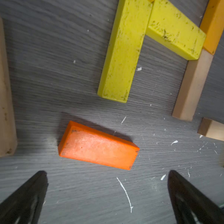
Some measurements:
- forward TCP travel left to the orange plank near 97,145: 3.1 cm
